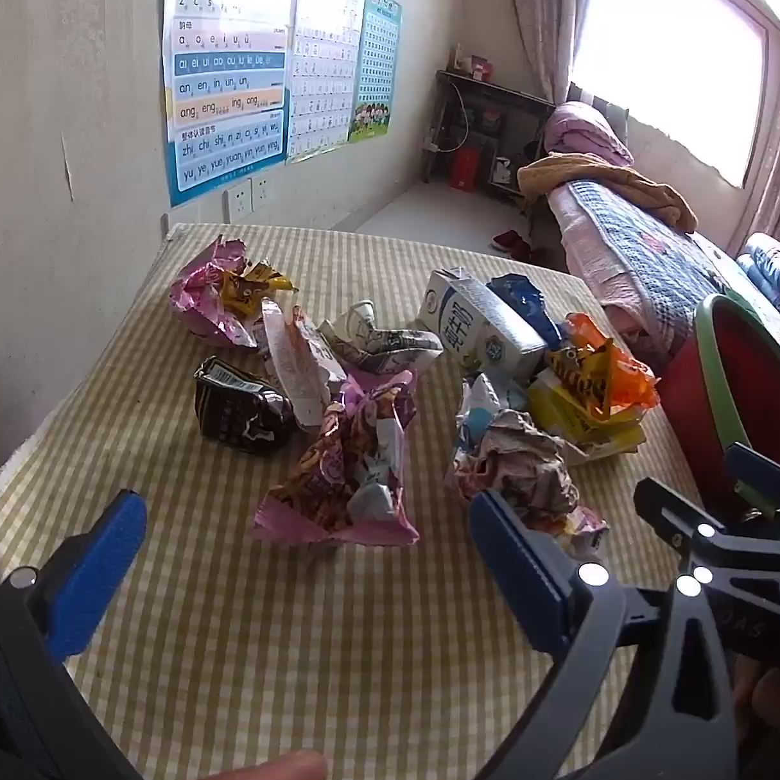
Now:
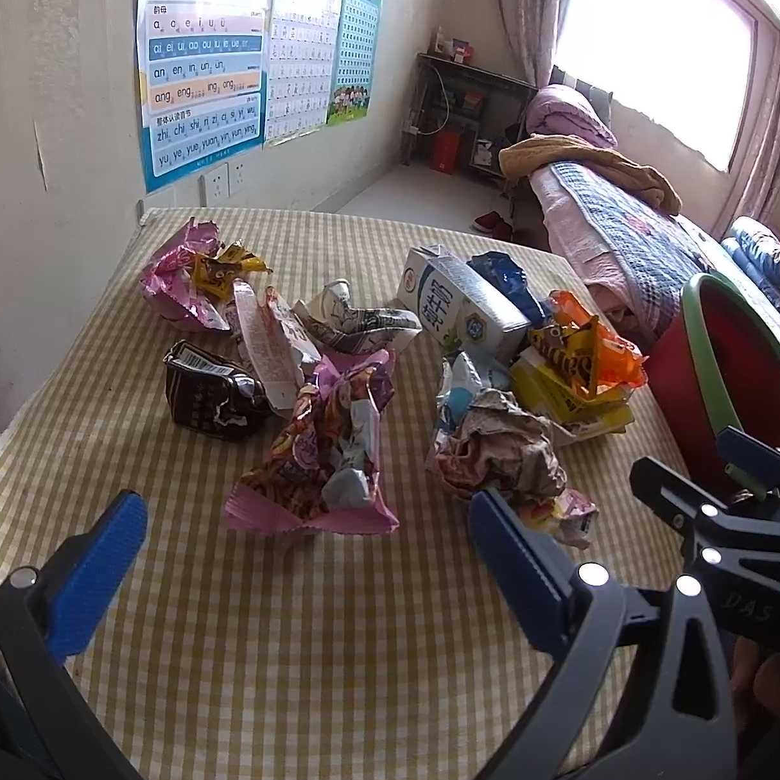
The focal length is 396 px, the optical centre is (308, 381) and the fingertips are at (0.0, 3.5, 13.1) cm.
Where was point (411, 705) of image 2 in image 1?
[423, 712]
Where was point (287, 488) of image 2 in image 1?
[314, 501]
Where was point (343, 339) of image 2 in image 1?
[367, 359]
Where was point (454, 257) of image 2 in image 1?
[474, 279]
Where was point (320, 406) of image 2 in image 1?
[345, 424]
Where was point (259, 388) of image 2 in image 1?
[287, 404]
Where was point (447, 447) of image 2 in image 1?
[466, 464]
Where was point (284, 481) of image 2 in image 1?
[311, 495]
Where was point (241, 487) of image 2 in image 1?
[270, 499]
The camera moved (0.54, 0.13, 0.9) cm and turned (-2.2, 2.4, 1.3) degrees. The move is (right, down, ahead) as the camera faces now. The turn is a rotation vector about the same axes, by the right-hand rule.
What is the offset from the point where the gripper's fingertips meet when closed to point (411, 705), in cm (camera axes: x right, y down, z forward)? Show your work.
In image 1: (423, 712)
Lens distortion: too large to triangulate
Estimated depth ~ 13.6 cm
Right of the camera ~ 4.9 cm
Down from the camera ~ 15.4 cm
From the fingertips = (right, down, depth) - fingertips = (4.9, 15.4, 13.6) - (0.0, 3.5, 13.1) = (4.9, 11.9, 0.5) cm
Is that point where the fingertips would close? no
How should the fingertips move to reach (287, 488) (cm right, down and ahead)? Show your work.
In image 1: (314, 501)
Lens distortion: small
Corrected for the turn = (314, 501) rotated by (2.2, -2.4, -1.3) degrees = (300, 485)
Parallax in x = 300 - 287 = 13 px
Pixels from centre = 300 - 308 = -8 px
Depth = (focal length * move right - pixels from centre * move ahead) / parallax = (396 * 0.54 - (-8) * 0.9) / 13 = (213.84 - (-7.2)) / 13 = 221.04 / 13 = 17.0 cm
Right of the camera = (x - centre x) * depth / focal length = (287 - 308) * 17.0 / 396 = -0.9 cm
Down from the camera = (y - centre y) * depth / focal length = (488 - 381) * 17.0 / 396 = 4.6 cm
From the fingertips = (right, down, depth) - fingertips = (-0.9, 4.6, 17.0) - (0.0, 3.5, 13.1) = (-0.9, 1.1, 3.9) cm
Is that point where the fingertips would close? no
